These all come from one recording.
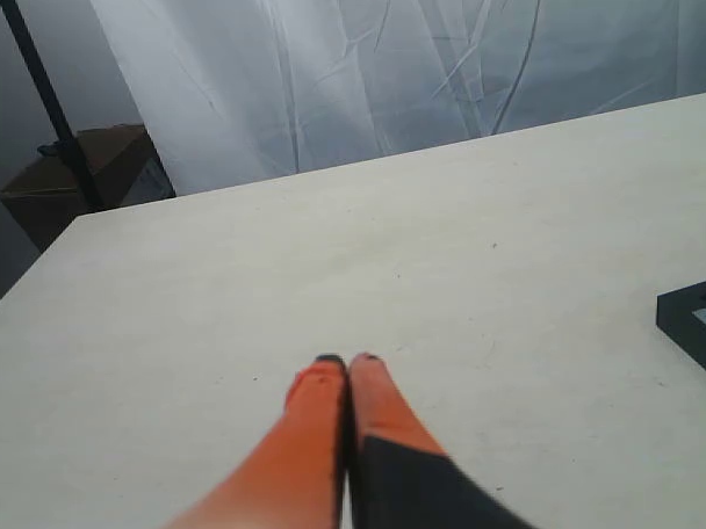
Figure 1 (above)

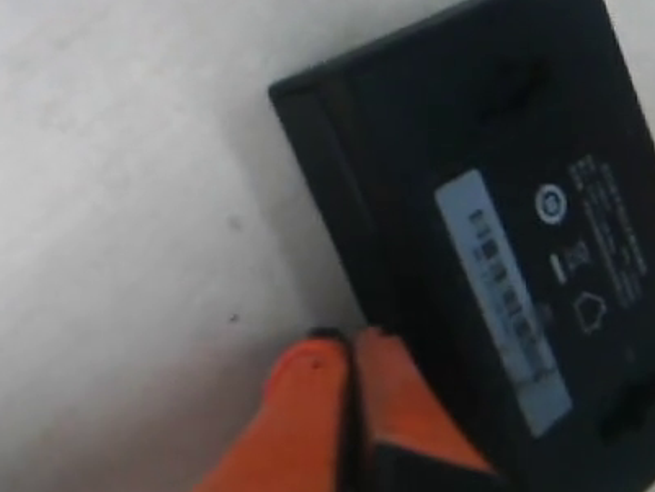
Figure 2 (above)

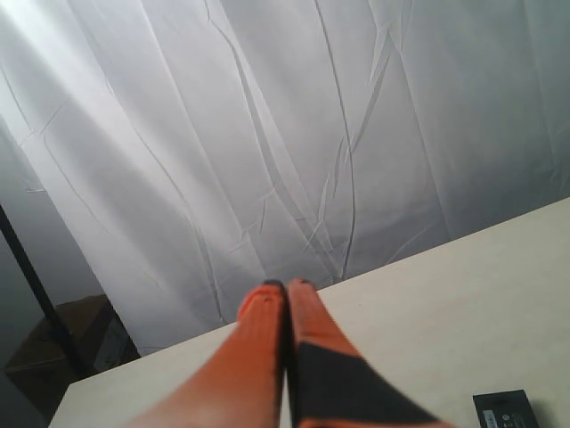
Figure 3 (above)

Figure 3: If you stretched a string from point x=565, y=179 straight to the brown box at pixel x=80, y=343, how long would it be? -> I get 43.4 inches.
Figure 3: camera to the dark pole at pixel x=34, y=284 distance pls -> Somewhere near 34.1 inches.
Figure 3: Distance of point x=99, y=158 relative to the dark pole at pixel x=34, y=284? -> That's roughly 11.1 inches.
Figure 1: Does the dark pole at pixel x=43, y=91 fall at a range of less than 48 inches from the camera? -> yes
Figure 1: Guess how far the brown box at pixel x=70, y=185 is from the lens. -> About 34.1 inches from the camera.
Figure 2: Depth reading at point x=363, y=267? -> It's roughly 4.8 inches from the lens.
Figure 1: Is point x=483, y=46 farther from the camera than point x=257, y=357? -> yes
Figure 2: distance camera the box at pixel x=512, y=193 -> Roughly 4.7 inches from the viewpoint.
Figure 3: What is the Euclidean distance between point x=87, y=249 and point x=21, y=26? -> Somewhere around 16.6 inches.
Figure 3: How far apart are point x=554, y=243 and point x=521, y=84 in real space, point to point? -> Looks like 13.2 inches.
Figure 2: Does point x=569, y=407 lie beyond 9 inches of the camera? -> no
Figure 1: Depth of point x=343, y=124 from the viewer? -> Point x=343, y=124 sits about 32.5 inches away.
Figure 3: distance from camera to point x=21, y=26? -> The depth is 29.9 inches.
